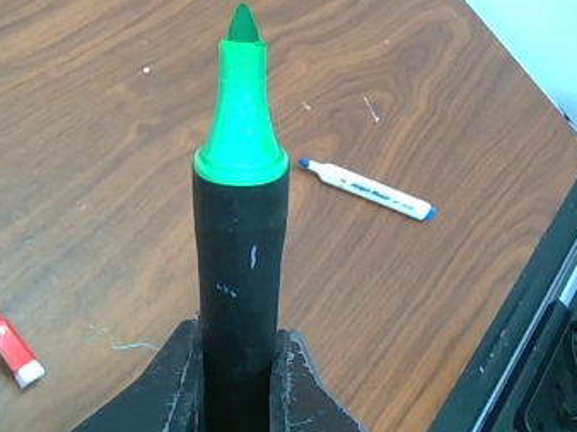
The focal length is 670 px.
The 3D distance between point (325, 128) and point (94, 74) comes to 16.5 centimetres.
From the viewpoint of this photo, point (94, 74) is 39.6 centimetres away.
From point (74, 72) to point (265, 118) it is 31.5 centimetres.
The direct distance between point (509, 181) and point (132, 265) works out to 35.1 centimetres.
Measured from the camera, point (132, 265) is 35.6 centimetres away.
Point (29, 267) lies at roughly 32.6 centimetres from the camera.
The distance from the camera to point (74, 72) is 39.0 centimetres.
Of point (265, 118) and point (509, 181), the camera is farther from point (509, 181).
